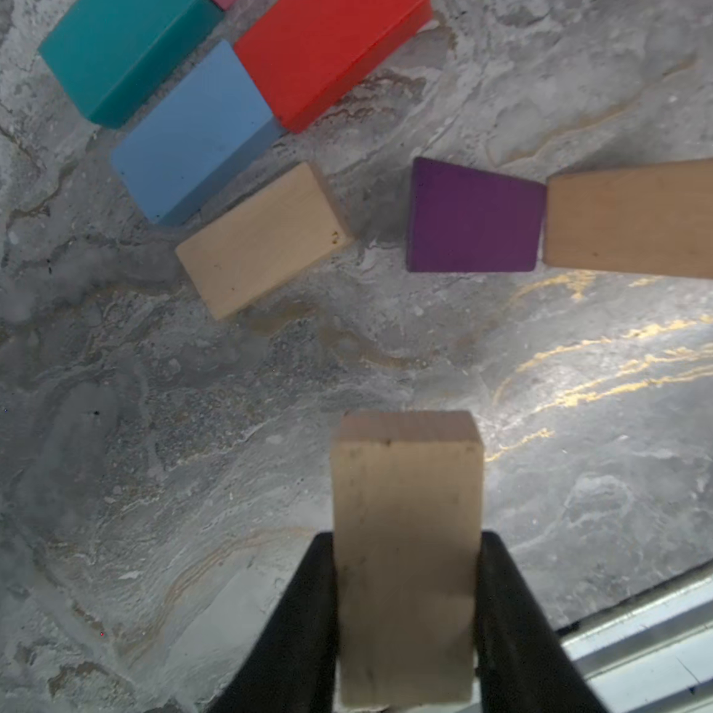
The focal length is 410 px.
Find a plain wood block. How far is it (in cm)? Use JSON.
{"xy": [408, 460], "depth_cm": 7.9}
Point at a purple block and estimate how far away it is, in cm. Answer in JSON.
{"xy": [478, 211], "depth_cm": 12.5}
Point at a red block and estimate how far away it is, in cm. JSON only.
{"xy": [334, 26], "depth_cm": 13.0}
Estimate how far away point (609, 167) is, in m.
0.140
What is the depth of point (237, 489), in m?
0.185
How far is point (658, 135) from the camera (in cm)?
13.6
